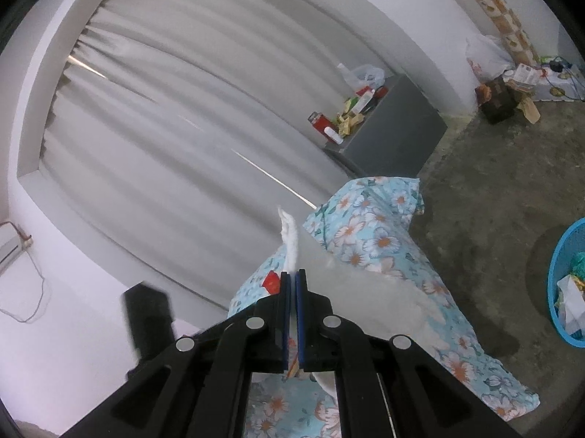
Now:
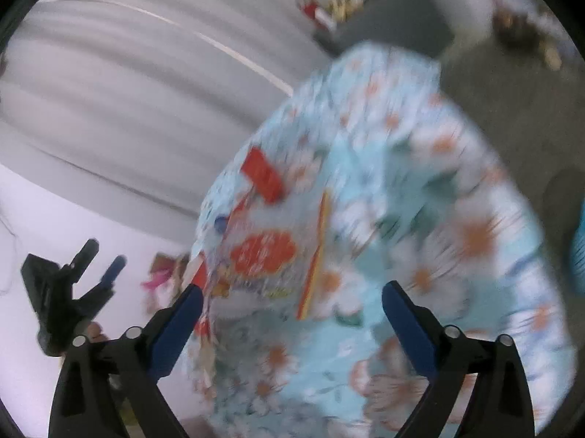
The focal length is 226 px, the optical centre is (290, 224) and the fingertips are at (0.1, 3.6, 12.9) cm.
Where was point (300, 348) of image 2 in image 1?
[291, 397]
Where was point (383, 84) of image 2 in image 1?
[356, 225]
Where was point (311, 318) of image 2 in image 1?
[298, 379]
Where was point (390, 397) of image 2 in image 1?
[334, 421]
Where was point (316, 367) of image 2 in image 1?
[298, 407]
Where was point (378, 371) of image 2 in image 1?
[329, 406]
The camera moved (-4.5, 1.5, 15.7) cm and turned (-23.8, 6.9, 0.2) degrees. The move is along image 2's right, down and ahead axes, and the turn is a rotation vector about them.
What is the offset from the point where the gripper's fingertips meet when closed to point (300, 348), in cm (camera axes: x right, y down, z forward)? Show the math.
Match in image 1: (291, 397)
Lens distortion: too large to triangulate
Depth: about 18.5 cm
Right of the camera: about 1.0 cm
Down from the camera: about 11.4 cm
Offset = (right, down, depth) - fingertips = (1.0, 11.4, 18.5) - (0.1, 3.6, 12.9) = (0.9, 7.8, 5.6) cm
Between the fingers? no
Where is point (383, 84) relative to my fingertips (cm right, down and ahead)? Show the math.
Match in image 1: (356, 225)
Lens distortion: too large to triangulate
Depth: about 22.9 cm
Right of the camera: about 11.9 cm
Down from the camera: about -17.8 cm
Offset = (right, down, depth) - fingertips = (11.9, -17.8, 22.9) - (0.1, 3.6, 12.9) = (11.8, -21.4, 10.0) cm
Between the fingers? no
